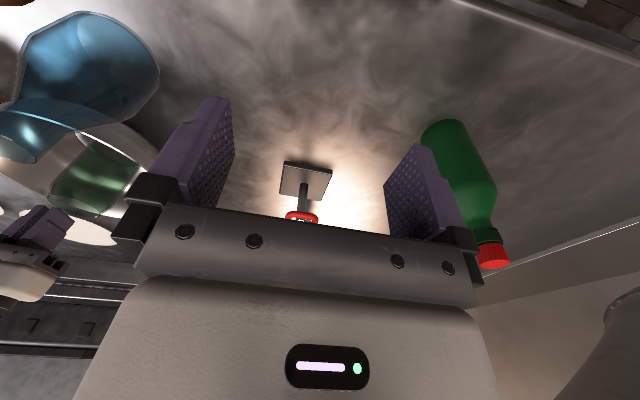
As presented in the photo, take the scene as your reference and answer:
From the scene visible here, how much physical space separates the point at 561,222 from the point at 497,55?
1.815 feet

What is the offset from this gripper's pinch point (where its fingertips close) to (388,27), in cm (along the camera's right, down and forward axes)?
(7.9, -17.1, 13.3)

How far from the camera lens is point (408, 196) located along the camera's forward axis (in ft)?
0.386

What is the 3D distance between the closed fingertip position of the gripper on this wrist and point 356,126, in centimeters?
26.8

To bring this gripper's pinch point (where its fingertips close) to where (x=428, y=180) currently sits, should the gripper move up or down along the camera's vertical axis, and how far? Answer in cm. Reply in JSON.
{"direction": "down", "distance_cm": 1.9}

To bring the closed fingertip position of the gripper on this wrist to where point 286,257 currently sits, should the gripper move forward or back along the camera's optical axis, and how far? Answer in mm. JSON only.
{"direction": "back", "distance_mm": 66}

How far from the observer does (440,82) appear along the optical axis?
30.9cm

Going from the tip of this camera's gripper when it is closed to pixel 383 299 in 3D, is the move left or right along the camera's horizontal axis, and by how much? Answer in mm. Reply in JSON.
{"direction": "right", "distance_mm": 18}

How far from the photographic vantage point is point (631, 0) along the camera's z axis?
537 millimetres

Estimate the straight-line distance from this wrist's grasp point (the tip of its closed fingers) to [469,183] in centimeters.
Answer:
23.7

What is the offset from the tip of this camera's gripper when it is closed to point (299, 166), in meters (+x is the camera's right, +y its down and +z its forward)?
(-0.040, -0.037, 0.311)

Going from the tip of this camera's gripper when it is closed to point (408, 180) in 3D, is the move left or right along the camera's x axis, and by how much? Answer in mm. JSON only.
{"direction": "right", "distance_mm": 47}

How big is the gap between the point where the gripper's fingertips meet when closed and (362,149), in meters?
0.300

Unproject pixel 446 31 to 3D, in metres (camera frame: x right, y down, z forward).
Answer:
(0.146, -0.195, 0.261)

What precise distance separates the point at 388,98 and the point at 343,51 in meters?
0.093

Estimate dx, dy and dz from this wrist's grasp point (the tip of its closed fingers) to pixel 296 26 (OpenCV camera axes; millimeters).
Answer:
(-27, -174, 136)

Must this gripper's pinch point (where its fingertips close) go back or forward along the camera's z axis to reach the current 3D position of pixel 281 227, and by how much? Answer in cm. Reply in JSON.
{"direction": "back", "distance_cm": 6.2}

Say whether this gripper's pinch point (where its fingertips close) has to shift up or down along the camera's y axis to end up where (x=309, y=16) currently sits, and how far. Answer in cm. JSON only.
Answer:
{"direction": "up", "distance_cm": 17.9}

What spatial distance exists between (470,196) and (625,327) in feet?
0.609

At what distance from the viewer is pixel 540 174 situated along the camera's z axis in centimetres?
44.3
